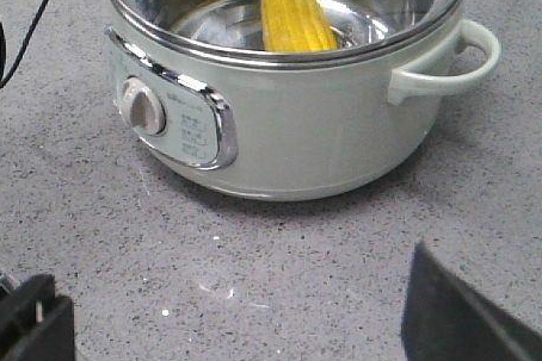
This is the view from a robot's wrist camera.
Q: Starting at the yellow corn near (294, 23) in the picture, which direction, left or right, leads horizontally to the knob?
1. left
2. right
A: 1
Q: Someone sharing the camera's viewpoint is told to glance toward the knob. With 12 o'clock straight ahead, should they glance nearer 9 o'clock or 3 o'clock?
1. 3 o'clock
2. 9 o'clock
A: 2
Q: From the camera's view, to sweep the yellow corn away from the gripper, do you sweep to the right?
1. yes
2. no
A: 1
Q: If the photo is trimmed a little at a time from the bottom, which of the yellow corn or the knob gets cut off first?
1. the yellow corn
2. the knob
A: 2
